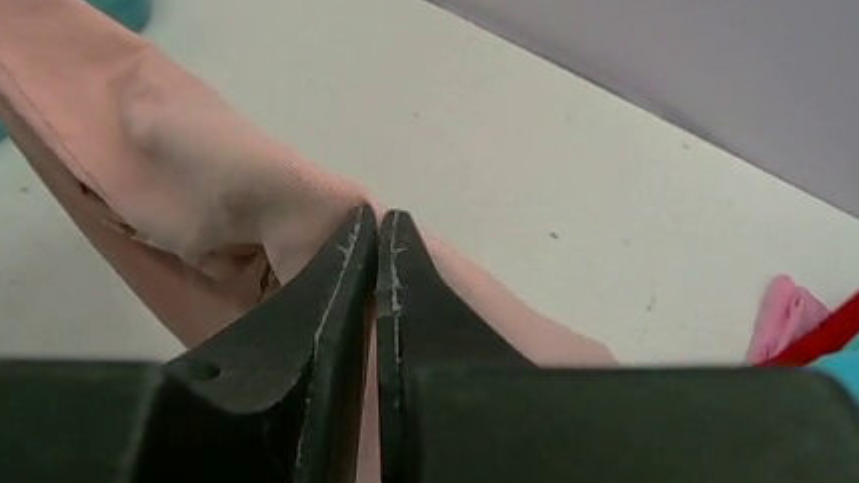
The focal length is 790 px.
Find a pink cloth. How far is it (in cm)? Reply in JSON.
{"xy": [791, 311], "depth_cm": 71.9}
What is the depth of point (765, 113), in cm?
83.1
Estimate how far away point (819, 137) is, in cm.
81.0
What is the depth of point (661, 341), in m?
0.72
